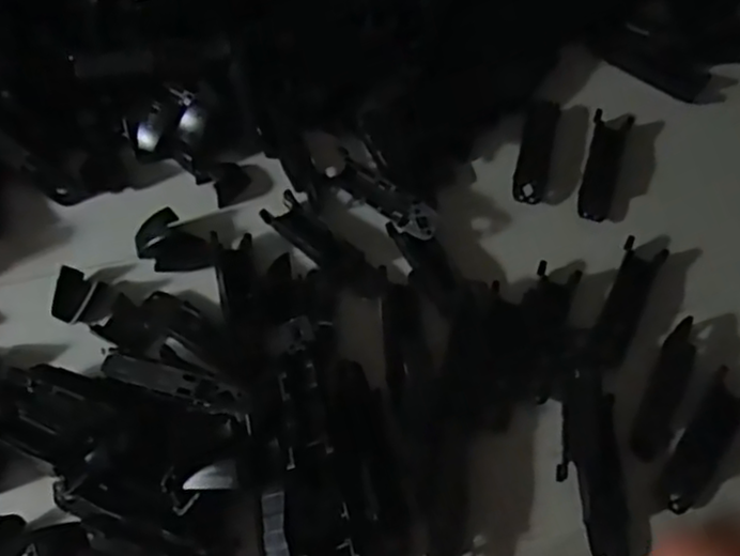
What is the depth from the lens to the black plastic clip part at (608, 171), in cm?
36.9
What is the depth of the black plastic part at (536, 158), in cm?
37.4
